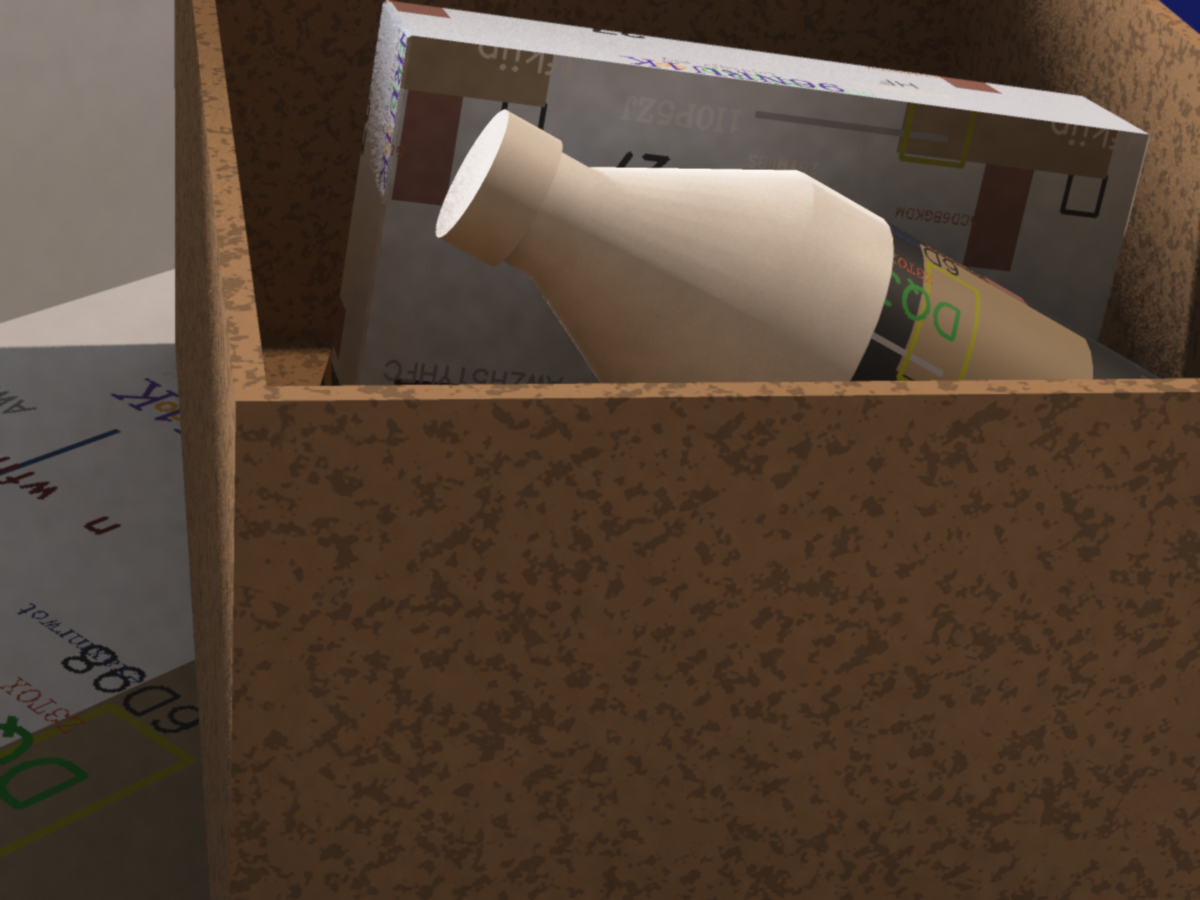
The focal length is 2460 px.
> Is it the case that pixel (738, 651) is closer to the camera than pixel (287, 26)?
Yep
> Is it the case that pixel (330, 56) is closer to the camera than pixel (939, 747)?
Nope
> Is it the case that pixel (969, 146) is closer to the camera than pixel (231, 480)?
Nope
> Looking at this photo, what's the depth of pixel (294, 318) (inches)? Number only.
32.3
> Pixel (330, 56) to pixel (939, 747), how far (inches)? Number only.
15.1
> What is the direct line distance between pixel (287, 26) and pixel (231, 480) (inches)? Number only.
14.5
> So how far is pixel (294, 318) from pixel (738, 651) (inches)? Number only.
15.5
